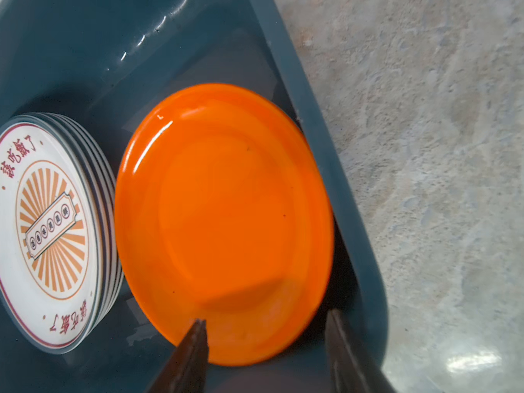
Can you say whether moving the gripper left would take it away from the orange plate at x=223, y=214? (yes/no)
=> No.
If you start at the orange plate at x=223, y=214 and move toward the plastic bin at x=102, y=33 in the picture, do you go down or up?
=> Up.
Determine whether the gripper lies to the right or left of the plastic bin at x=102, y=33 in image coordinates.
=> Right.
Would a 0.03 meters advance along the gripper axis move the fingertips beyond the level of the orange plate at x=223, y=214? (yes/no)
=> No.
